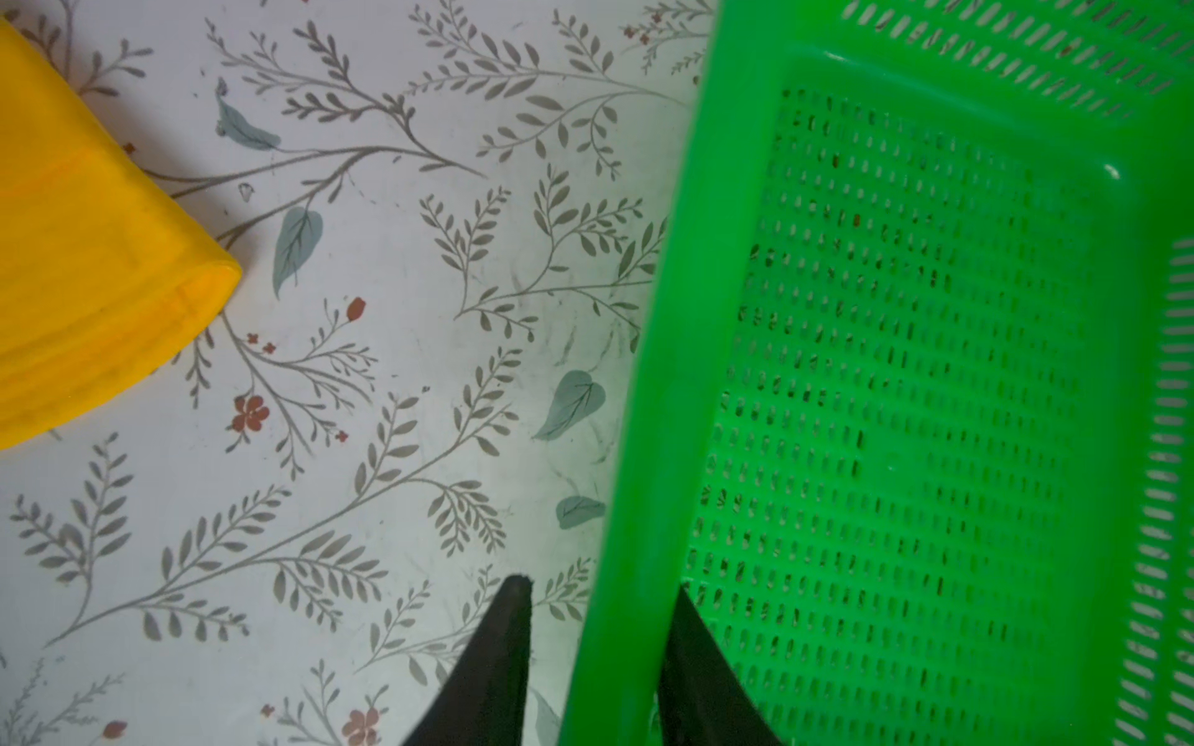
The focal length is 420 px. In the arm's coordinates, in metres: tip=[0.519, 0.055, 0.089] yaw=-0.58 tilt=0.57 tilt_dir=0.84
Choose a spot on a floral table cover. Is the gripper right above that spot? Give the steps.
Floral table cover: at (267, 532)
Going straight down, the gripper lands at: (588, 600)
Gap right in the picture ≈ -0.111 m
Gap up in the picture ≈ -0.001 m
Picture right, in the arm's axes = (cos(yaw), sin(yaw)) = (cos(-0.58), sin(-0.58)) = (0.836, -0.548)
Picture up, in the arm's axes = (-sin(yaw), cos(yaw)) = (0.548, 0.836)
Move = gap right × picture right + gap up × picture up = -0.111 × (0.836, -0.548) + (-0.001) × (0.548, 0.836) = (-0.093, 0.060) m
Goal = tip + move = (0.519, 0.055) + (-0.093, 0.060) = (0.426, 0.115) m
Length of the move = √((-0.093)² + 0.060²) = 0.111 m
Lined up (within 0.02 m)? 0.111 ≥ 0.02, so no
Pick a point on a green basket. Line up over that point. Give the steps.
Green basket: at (905, 472)
Going straight down, the gripper lands at: (588, 600)
Gap right in the picture ≈ 0.136 m
Gap up in the picture ≈ 0.015 m
Picture right, in the arm's axes = (cos(yaw), sin(yaw)) = (cos(-0.58), sin(-0.58)) = (0.836, -0.548)
Picture up, in the arm's axes = (-sin(yaw), cos(yaw)) = (0.548, 0.836)
Move = gap right × picture right + gap up × picture up = 0.136 × (0.836, -0.548) + 0.015 × (0.548, 0.836) = (0.122, -0.062) m
Goal = tip + move = (0.519, 0.055) + (0.122, -0.062) = (0.641, -0.007) m
Length of the move = √(0.122² + (-0.062)²) = 0.137 m
Lined up before the move (within 0.02 m)? 0.137 ≥ 0.02, so no
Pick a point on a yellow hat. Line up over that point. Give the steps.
Yellow hat: at (118, 278)
Going straight down, the gripper lands at: (588, 600)
Gap right in the picture ≈ -0.151 m
Gap up in the picture ≈ 0.081 m
Picture right, in the arm's axes = (cos(yaw), sin(yaw)) = (cos(-0.58), sin(-0.58)) = (0.836, -0.548)
Picture up, in the arm's axes = (-sin(yaw), cos(yaw)) = (0.548, 0.836)
Move = gap right × picture right + gap up × picture up = -0.151 × (0.836, -0.548) + 0.081 × (0.548, 0.836) = (-0.082, 0.150) m
Goal = tip + move = (0.519, 0.055) + (-0.082, 0.150) = (0.437, 0.205) m
Length of the move = √((-0.082)² + 0.150²) = 0.171 m
Lined up before the move (within 0.02 m)? 0.171 ≥ 0.02, so no
